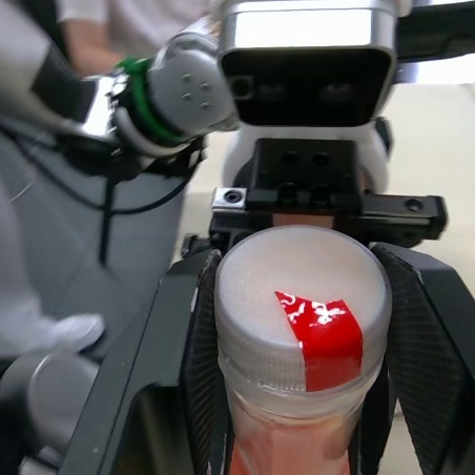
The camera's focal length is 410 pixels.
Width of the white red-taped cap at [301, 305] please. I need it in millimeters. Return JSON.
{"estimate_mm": 34}
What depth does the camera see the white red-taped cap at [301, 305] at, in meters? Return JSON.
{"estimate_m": 0.079}
